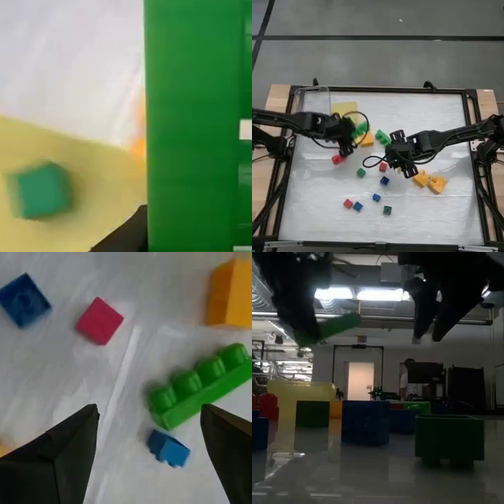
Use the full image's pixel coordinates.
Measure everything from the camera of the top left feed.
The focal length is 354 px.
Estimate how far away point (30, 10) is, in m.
0.30
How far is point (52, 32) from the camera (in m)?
0.29
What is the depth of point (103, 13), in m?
0.29
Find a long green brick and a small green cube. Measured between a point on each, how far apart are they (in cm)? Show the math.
Long green brick: pixel (220, 129), depth ≈ 6.9 cm
Small green cube: pixel (37, 188), depth ≈ 22.9 cm
Offset across the image ≈ 10.3 cm
Depth offset = 22.9 − 6.9 = 16.0 cm
Distance = √(offset across the image² + depth offset²) = √(10.3² + 16.0²) = 19.0 cm
